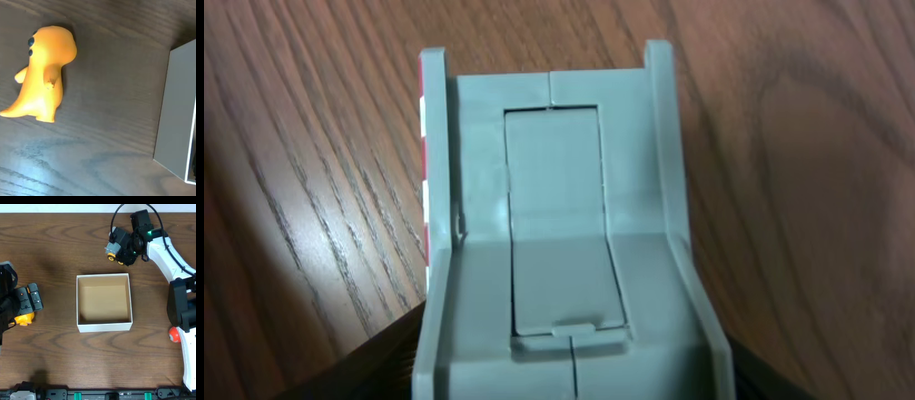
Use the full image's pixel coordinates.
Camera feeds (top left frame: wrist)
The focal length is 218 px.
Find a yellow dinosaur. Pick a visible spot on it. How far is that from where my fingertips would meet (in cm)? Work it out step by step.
Where the fingertips would meet: at (86, 152), depth: about 9.5 cm
Yellow dinosaur: at (42, 79), depth: about 28.8 cm
Forward = object depth - fingertip depth = 28.8 - 9.5 = 19.3 cm
Right of the fingertips: about -6.0 cm
Down from the fingertips: about -2.9 cm
Distance = sqrt(forward^2 + right^2 + down^2) = sqrt(19.3^2 + (-6.0)^2 + (-2.9)^2) = 20.4 cm
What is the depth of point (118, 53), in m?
0.368
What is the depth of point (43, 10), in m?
0.363
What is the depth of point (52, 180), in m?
0.337
